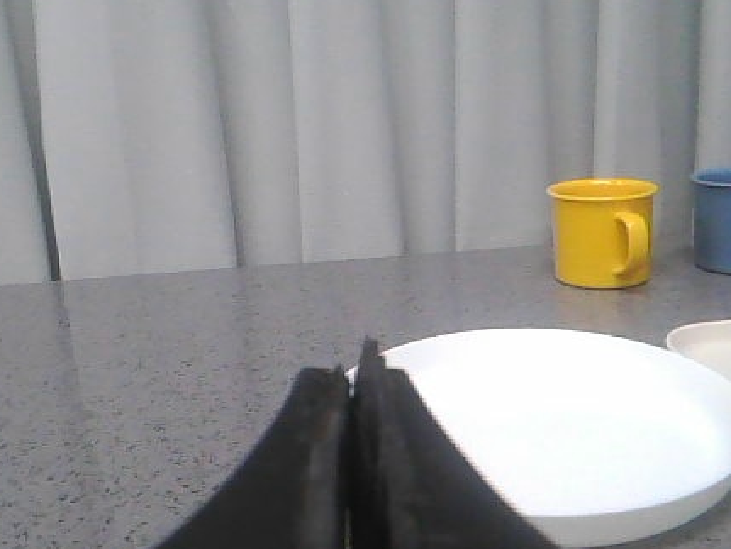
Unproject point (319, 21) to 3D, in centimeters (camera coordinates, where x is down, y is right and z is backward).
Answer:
(-20.5, -3.7, -66.4)

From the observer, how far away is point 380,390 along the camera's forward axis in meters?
0.105

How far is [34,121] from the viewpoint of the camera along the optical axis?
69.1 cm

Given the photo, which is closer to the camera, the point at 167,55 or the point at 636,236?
the point at 636,236

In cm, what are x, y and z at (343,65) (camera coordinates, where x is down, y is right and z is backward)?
(-17.2, -1.8, -67.6)

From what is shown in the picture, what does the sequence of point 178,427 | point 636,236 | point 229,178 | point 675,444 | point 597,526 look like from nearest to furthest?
point 597,526
point 675,444
point 178,427
point 636,236
point 229,178

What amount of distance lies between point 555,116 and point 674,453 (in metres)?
0.409

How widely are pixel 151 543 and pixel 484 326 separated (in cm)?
27.7

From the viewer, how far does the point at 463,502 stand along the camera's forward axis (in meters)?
0.079

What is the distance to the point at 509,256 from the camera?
703 millimetres

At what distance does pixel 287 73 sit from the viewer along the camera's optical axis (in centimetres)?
68.5

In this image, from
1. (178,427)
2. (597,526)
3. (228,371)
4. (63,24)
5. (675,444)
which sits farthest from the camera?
(63,24)

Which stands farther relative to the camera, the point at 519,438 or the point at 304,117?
the point at 304,117

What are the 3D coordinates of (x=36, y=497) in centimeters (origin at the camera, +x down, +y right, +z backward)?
(9.6, -14.2, -36.5)

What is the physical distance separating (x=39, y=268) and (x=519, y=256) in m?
0.409

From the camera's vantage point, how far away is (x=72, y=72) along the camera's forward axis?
66.1 centimetres

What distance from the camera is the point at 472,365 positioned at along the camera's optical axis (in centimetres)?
45.5

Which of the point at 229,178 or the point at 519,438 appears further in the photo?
the point at 229,178

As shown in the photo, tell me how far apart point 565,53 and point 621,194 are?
14.6 centimetres

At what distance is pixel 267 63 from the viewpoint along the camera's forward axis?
2.242ft

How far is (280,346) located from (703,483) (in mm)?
284

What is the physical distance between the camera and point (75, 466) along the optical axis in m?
0.390

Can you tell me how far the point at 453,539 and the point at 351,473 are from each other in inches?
1.27
